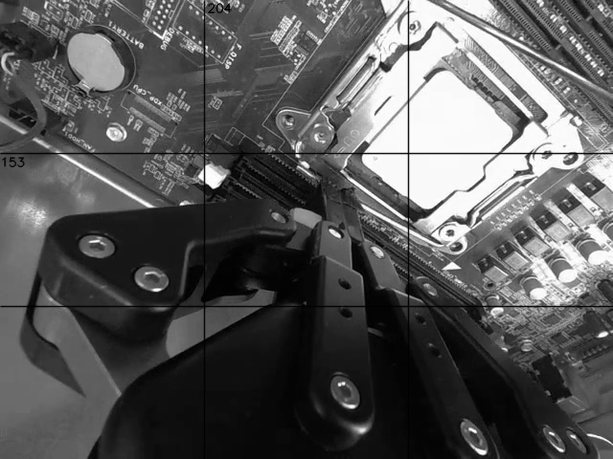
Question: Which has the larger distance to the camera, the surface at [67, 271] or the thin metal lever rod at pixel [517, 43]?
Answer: the thin metal lever rod at pixel [517, 43]

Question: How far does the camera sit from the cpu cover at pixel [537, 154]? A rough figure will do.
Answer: 14 centimetres

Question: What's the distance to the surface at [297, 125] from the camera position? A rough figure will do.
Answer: 14 centimetres

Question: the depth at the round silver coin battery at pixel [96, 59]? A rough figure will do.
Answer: 13 centimetres

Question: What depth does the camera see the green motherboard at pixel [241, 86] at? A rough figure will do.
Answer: 14 centimetres

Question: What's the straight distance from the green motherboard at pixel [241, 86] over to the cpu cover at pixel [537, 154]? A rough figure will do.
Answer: 11 centimetres

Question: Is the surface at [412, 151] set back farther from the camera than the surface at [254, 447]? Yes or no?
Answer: yes

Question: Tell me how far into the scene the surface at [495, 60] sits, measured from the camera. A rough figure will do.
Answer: 13 centimetres

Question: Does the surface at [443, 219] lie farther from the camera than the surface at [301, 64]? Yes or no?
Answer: yes

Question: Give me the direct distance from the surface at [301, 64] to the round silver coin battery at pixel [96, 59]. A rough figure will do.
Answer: 7 centimetres

